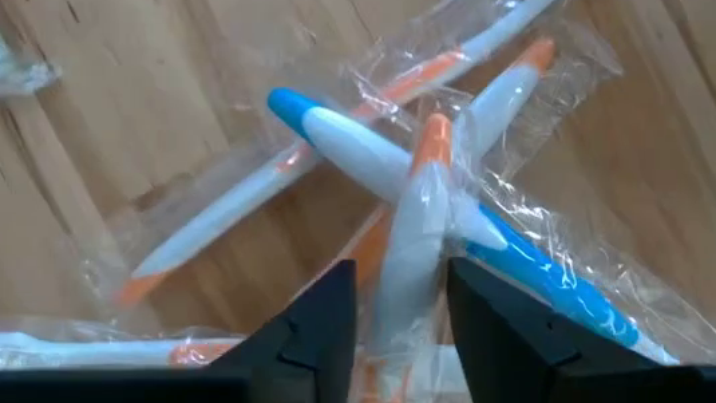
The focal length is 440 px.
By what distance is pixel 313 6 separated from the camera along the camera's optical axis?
5.02 inches

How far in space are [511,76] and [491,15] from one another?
0.065 feet

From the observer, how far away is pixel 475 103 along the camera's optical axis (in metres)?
0.123

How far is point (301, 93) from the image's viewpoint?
128 mm

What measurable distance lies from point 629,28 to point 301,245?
4.59 inches

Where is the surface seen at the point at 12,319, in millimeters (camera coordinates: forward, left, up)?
(131, 103, -35)

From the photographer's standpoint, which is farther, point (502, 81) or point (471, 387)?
point (502, 81)

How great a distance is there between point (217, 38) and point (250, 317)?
0.083m

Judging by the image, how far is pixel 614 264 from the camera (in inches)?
4.98

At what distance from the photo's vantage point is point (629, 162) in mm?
126

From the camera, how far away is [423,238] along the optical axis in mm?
100

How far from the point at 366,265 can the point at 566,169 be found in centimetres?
6.6

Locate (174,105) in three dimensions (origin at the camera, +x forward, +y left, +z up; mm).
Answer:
(129, 54, 29)

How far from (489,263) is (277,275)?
6.1 cm

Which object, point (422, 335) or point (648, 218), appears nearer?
point (422, 335)

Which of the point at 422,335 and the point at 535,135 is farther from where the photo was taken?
the point at 535,135

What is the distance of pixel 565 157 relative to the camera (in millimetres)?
126

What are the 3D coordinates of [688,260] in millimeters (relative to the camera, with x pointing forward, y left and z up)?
(126, -99, -18)

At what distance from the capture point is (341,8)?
0.418 feet

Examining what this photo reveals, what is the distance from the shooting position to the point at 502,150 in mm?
127
